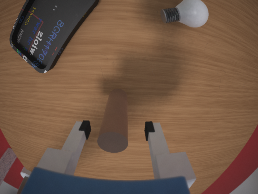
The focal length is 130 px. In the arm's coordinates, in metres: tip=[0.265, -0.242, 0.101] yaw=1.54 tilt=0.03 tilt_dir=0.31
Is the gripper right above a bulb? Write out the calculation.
Bulb: at (186, 13)
Spot straight below the gripper: (120, 97)
Gap right in the image ≈ 0.071 m
Gap up in the image ≈ 0.111 m
Image right, in the arm's axes = (cos(yaw), sin(yaw)) = (cos(1.54), sin(1.54)) = (0.031, 1.000)
Image up, in the arm's axes = (-sin(yaw), cos(yaw)) = (-1.000, 0.031)
Move = gap right × image right + gap up × image up = 0.071 × (0.031, 1.000) + 0.111 × (-1.000, 0.031) = (-0.109, 0.074) m
Goal = tip + move = (0.265, -0.242) + (-0.109, 0.074) = (0.156, -0.168) m
Distance to move = √((-0.109)² + 0.074²) = 0.132 m
Lined up (within 0.02 m)? 0.132 ≥ 0.02, so no
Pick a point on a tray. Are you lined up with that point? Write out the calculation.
Tray: at (47, 29)
Spot straight below the gripper: (120, 97)
Gap right in the image ≈ -0.095 m
Gap up in the image ≈ 0.100 m
Image right, in the arm's axes = (cos(yaw), sin(yaw)) = (cos(1.54), sin(1.54)) = (0.031, 1.000)
Image up, in the arm's axes = (-sin(yaw), cos(yaw)) = (-1.000, 0.031)
Move = gap right × image right + gap up × image up = -0.095 × (0.031, 1.000) + 0.100 × (-1.000, 0.031) = (-0.103, -0.092) m
Goal = tip + move = (0.265, -0.242) + (-0.103, -0.092) = (0.162, -0.334) m
Distance to move = √((-0.103)² + (-0.092)²) = 0.138 m
Lined up (within 0.02 m)? 0.138 ≥ 0.02, so no
